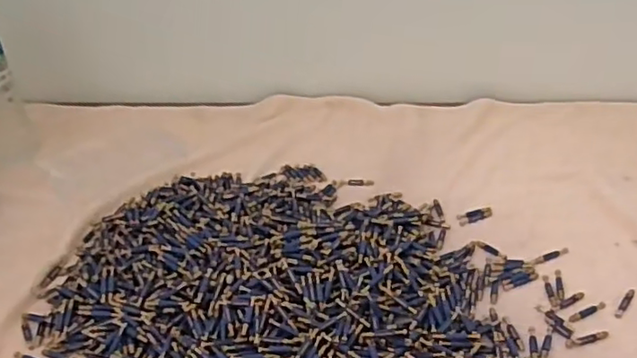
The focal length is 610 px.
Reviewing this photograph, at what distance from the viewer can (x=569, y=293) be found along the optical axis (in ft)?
1.855

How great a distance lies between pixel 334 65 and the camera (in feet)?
3.356

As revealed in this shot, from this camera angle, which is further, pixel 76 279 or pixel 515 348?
pixel 76 279

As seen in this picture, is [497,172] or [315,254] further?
[497,172]

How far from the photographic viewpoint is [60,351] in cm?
54.2

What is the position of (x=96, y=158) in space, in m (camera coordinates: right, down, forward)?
(-0.285, -0.023, 0.808)

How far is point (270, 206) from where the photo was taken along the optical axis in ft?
2.245

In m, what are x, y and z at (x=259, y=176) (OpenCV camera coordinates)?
(-0.071, 0.000, 0.754)

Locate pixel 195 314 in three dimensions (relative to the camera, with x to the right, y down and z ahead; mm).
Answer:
(-112, 125, 550)

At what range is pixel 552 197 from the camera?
690 millimetres

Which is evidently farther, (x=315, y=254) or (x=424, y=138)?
(x=424, y=138)

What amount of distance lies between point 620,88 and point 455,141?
0.867 feet

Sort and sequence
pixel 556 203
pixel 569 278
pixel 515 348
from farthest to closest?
pixel 556 203 → pixel 569 278 → pixel 515 348

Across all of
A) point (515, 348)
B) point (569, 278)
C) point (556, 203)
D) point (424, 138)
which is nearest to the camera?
point (515, 348)

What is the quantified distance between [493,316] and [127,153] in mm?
510

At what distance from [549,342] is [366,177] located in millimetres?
306

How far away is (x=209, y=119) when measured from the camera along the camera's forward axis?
2.905 ft

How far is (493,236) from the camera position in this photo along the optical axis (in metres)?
0.640

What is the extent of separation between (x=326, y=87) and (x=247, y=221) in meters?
0.426

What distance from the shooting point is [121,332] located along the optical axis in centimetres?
54.3

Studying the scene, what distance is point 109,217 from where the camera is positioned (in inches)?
27.52

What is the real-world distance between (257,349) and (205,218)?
0.199 m

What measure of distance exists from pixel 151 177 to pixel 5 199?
0.558ft
